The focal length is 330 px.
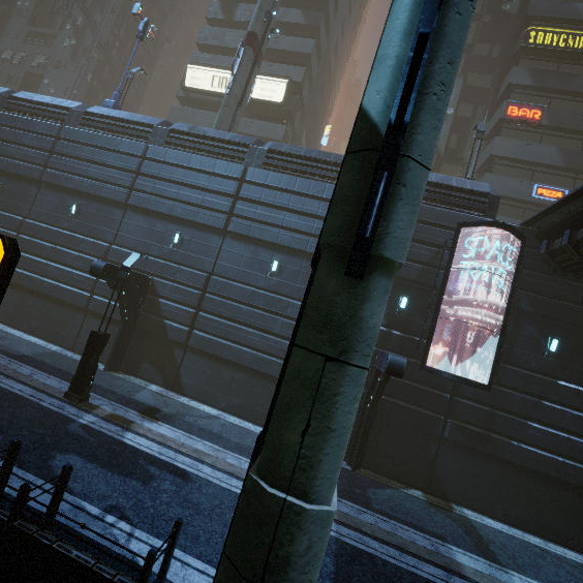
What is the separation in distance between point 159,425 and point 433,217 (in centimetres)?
1428

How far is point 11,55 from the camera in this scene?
38718 mm

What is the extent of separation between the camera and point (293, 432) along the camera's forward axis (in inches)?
107

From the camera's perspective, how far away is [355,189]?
2.88 meters

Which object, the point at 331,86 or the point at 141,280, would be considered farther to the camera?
the point at 331,86

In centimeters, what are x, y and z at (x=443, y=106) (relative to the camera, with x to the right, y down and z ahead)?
(137, -167, 298)

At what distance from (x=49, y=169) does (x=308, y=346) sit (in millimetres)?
22863

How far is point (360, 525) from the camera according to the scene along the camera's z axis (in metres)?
9.81

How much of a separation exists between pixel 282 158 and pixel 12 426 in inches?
600

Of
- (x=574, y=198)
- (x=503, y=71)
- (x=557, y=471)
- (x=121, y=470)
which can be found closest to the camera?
(x=121, y=470)

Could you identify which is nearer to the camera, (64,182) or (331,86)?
(64,182)

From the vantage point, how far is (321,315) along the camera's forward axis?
282 cm

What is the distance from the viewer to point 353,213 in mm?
2832

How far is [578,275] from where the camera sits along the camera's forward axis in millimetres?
13460

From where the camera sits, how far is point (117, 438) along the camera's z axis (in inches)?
393

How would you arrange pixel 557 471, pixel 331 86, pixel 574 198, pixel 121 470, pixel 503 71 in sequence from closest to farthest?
pixel 121 470
pixel 574 198
pixel 557 471
pixel 503 71
pixel 331 86

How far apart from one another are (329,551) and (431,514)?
5.88 m

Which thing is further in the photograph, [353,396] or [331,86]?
[331,86]

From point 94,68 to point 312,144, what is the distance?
2833 cm

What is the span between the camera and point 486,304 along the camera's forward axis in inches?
579

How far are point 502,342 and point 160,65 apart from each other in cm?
8930

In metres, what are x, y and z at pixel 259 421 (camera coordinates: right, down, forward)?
(-1.47, 5.90, 15.31)

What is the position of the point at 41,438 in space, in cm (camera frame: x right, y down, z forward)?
(-665, 390, 869)
